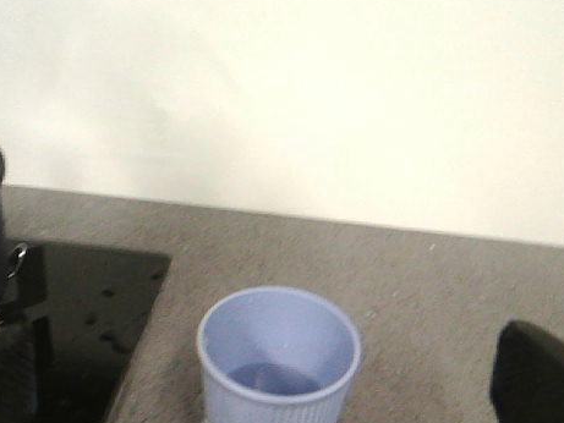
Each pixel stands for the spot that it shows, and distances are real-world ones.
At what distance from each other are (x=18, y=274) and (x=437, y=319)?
0.332 m

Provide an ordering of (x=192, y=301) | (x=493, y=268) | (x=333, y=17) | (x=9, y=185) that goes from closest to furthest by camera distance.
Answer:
1. (x=192, y=301)
2. (x=333, y=17)
3. (x=493, y=268)
4. (x=9, y=185)

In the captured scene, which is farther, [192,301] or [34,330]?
[192,301]

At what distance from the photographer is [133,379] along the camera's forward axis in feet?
1.374

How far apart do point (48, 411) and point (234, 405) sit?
16.2cm

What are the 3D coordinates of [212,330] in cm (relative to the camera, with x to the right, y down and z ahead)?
(-3.7, 6.4, 32.0)

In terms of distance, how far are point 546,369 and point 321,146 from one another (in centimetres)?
51.1

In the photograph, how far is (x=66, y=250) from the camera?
531 mm

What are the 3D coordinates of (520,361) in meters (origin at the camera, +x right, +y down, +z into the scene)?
(0.042, 0.026, 0.107)

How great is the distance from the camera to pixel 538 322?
519 millimetres

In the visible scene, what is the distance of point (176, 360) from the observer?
17.32 inches

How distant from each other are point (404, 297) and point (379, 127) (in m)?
0.170

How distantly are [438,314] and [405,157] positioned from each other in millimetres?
169

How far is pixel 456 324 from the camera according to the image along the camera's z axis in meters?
0.507

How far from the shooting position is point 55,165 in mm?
618

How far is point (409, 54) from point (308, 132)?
0.119 m

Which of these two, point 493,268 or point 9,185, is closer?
point 493,268

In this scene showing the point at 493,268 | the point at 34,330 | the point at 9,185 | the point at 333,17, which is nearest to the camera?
the point at 34,330

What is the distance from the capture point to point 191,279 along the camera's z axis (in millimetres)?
525

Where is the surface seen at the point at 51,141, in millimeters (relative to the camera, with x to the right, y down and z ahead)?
(-233, -71, 604)

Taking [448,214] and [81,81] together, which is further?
[448,214]

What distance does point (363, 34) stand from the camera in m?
0.548

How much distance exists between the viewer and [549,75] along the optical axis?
562 mm
